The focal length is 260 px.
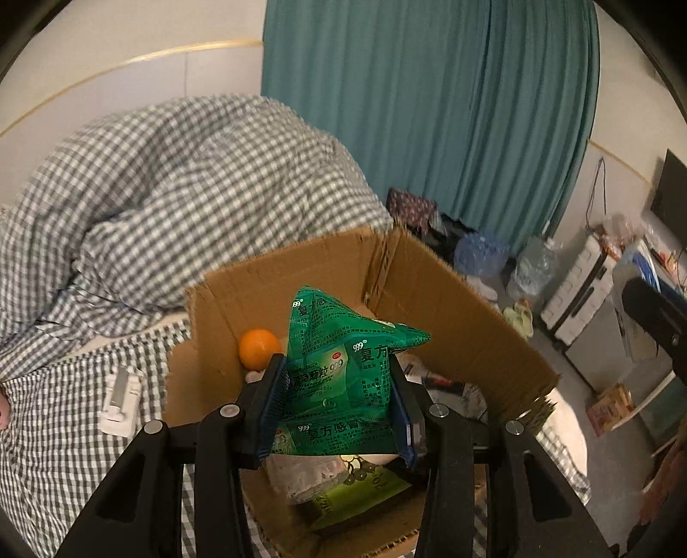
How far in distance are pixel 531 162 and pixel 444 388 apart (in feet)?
6.464

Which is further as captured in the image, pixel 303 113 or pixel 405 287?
pixel 303 113

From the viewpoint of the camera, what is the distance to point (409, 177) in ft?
5.759

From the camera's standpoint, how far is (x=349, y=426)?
0.315 ft

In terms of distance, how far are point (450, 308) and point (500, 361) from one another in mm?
83

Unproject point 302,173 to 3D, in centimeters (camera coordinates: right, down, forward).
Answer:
(-5.1, -20.0, 40.8)

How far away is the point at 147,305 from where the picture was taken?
32.9 centimetres

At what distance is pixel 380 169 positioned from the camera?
160.0 cm

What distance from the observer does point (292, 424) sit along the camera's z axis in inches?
4.02

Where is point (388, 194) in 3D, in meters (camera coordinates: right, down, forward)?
(0.394, -0.715, 1.783)

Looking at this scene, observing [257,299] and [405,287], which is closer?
[257,299]

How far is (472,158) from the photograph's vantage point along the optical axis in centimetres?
168.5

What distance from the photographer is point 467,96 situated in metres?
1.356

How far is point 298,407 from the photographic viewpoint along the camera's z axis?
0.102 meters

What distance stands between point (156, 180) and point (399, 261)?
37.3 centimetres

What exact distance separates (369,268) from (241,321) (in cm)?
18.4

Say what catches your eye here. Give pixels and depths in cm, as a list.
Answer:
- checked duvet [172,193]: 30.1 cm
- open cardboard box [447,309]: 27.6 cm
- orange [259,349]: 30.5 cm
- white plastic clip [120,399]: 25.3 cm
- green medicine packet [344,369]: 9.7 cm
